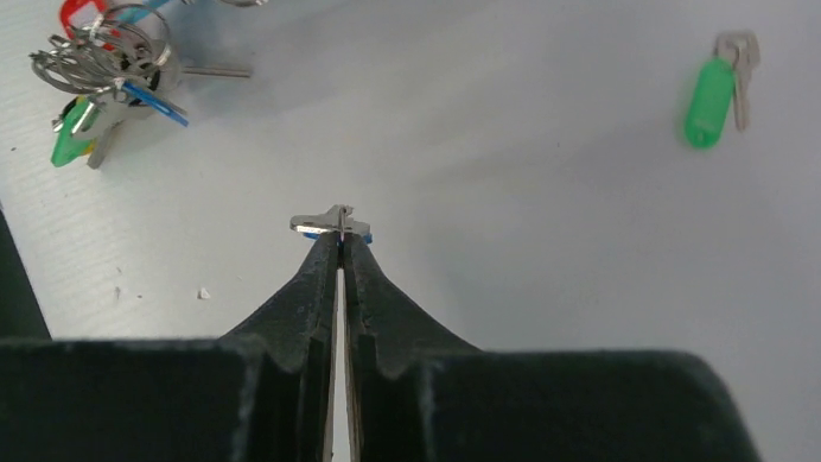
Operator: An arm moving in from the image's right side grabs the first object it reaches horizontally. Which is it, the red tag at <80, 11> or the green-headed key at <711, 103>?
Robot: the green-headed key
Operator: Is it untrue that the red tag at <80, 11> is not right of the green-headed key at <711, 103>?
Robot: no
